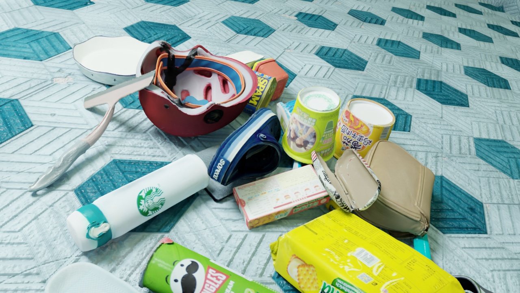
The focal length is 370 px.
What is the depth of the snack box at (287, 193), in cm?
65.9
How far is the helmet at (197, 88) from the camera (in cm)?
77.2
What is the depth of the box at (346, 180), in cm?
64.0
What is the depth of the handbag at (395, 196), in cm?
71.3
